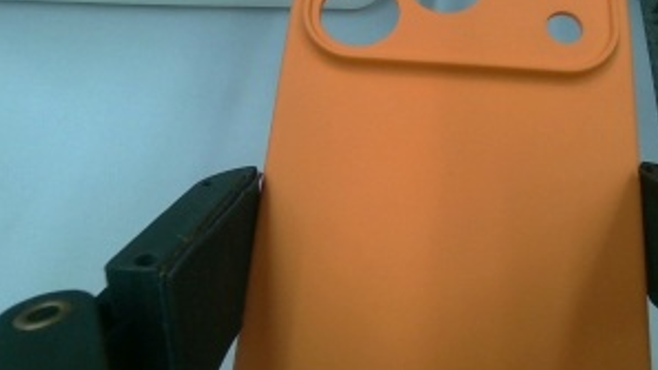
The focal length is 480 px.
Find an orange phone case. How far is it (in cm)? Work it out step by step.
Location: (446, 313)
Edge pixels: (266, 165), (636, 165)
Apparent span = 636 - 266 = 370 px
Actual span ≈ 6.8 cm
Distance from the camera = focal length · actual span / apparent span = 480 · 6.8 / 370 = 8.8 cm
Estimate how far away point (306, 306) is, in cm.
8.1
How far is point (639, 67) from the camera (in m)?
0.233
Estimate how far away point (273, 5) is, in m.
0.261
